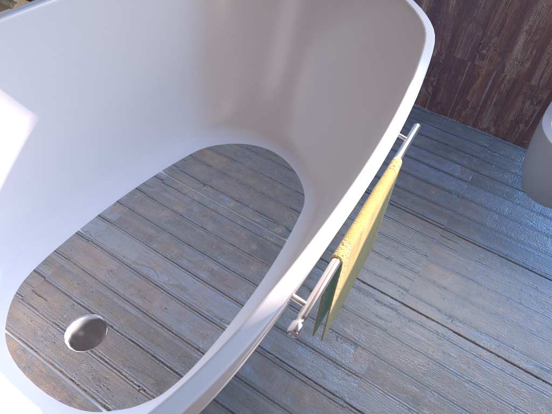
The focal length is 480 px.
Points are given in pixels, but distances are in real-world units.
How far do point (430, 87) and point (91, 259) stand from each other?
65.0 inches

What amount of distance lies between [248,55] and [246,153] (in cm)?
41

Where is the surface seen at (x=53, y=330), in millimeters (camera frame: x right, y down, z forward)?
(-667, 369, 1431)

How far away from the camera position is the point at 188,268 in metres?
1.61

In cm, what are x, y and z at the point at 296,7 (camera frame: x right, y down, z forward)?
(8, -79, 189)

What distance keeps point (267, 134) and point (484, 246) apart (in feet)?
3.19

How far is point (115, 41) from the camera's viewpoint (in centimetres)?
166

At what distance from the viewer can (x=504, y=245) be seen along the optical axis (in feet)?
5.76

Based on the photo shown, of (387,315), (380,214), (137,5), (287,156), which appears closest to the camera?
(380,214)

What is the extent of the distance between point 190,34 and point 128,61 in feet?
0.94

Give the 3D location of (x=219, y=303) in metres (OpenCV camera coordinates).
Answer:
(-0.18, 0.31, 1.52)

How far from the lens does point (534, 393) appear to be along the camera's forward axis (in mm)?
1390

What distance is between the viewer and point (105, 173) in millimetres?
1783

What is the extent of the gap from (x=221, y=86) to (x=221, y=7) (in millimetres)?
307

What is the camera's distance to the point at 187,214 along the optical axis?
5.79ft

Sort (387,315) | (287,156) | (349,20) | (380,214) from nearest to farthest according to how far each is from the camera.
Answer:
(380,214) < (387,315) < (349,20) < (287,156)

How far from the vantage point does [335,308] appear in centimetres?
120

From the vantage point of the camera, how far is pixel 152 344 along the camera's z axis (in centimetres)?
142

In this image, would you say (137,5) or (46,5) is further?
(137,5)

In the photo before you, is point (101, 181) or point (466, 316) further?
point (101, 181)

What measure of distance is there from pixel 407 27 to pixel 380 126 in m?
0.38

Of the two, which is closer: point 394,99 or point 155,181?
point 394,99

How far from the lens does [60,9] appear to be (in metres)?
1.48
